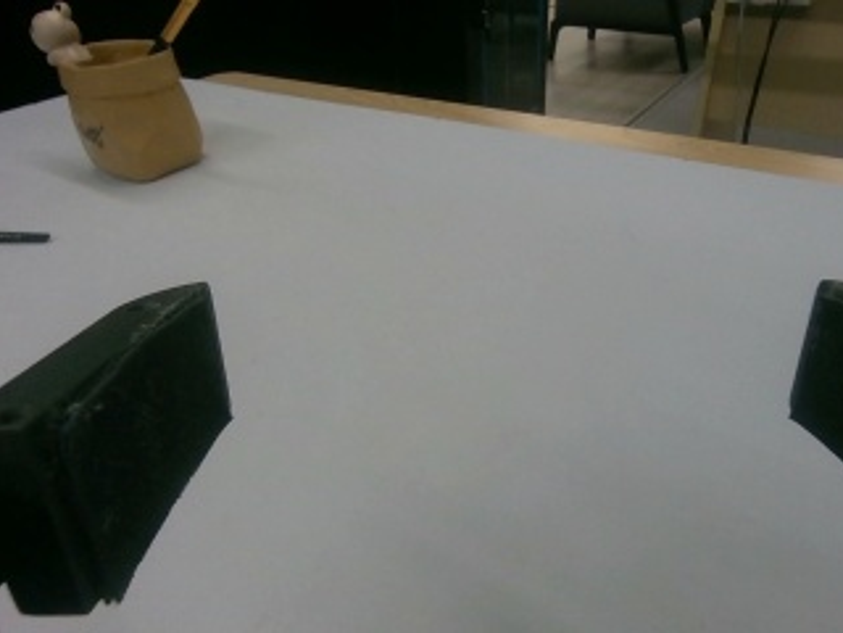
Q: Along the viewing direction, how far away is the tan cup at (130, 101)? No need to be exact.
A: around 0.37 m
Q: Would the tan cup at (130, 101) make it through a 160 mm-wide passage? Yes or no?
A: yes
